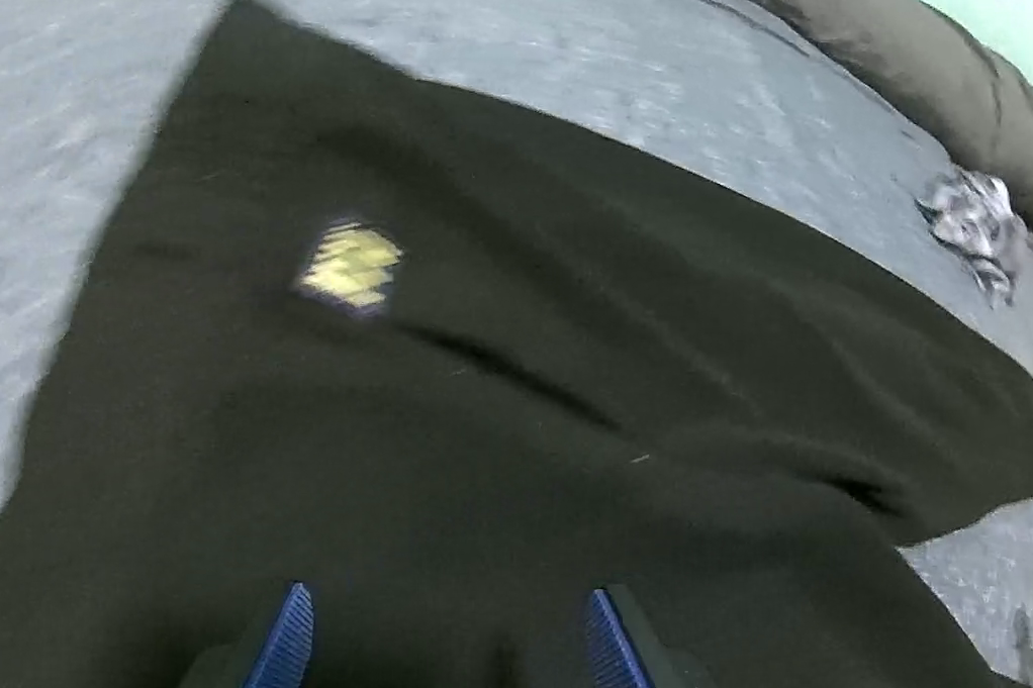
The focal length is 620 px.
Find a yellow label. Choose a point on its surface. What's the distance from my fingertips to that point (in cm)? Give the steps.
Where the fingertips would meet: pixel (447, 584), depth ≈ 13.1 cm
Yellow label: pixel (349, 264), depth ≈ 20.3 cm
Ahead = object depth − fingertip depth = 20.3 − 13.1 = 7.2 cm
Right of the fingertips ≈ -3.3 cm
Down from the fingertips ≈ -8.8 cm
Straight-line distance = √(ahead² + right² + down²) = √(7.2² + (-3.3)² + (-8.8)²) = 11.8 cm
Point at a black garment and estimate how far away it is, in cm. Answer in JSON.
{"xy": [546, 395], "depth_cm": 21.8}
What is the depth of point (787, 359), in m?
0.275
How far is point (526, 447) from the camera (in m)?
0.203
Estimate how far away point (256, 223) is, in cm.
20.3
